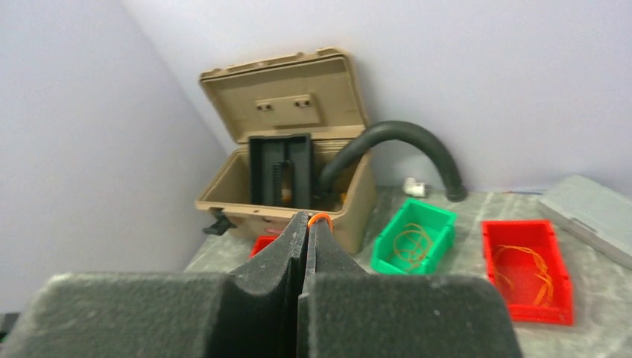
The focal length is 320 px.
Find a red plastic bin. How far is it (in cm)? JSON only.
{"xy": [540, 303], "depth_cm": 57.8}
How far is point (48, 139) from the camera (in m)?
0.68
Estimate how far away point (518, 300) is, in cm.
59.8
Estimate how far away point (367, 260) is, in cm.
77.0
